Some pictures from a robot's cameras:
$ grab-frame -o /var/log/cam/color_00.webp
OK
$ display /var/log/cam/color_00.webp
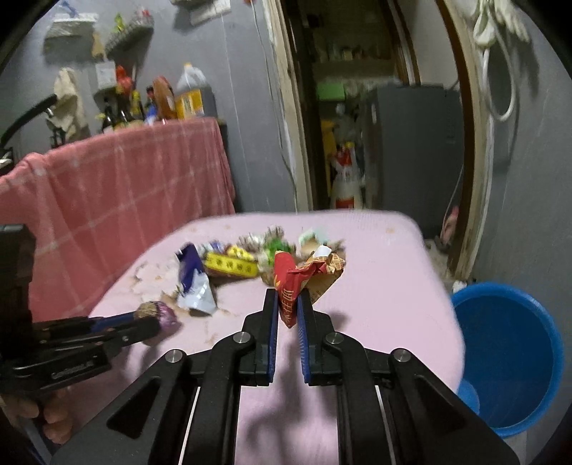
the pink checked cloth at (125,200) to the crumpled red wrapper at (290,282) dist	38.0 cm.
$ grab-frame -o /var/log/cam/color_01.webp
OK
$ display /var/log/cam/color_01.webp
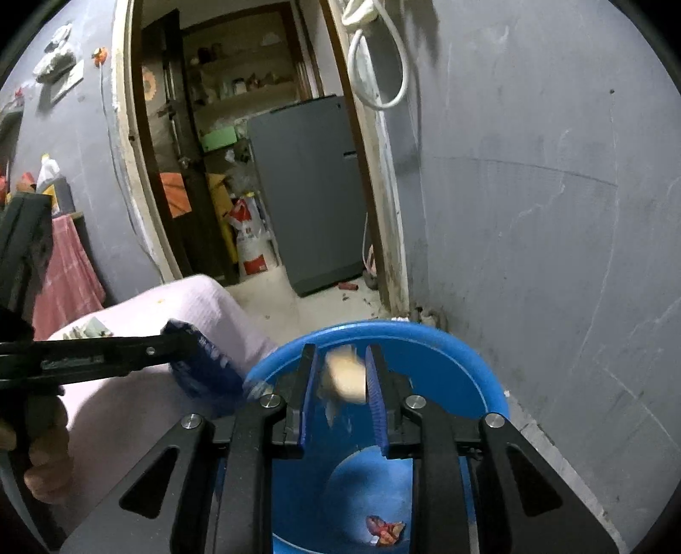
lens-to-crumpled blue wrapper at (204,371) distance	15.9 cm.
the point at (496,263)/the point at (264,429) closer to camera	The point at (264,429).
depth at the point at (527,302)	45.4 cm.
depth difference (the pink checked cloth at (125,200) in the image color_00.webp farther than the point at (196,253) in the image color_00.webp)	10.1 cm.
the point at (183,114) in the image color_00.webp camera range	60.0 cm.
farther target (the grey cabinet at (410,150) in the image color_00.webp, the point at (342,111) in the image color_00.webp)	The point at (342,111) in the image color_00.webp.
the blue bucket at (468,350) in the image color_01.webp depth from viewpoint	22.8 cm.
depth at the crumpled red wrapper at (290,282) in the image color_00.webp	11.6 cm.
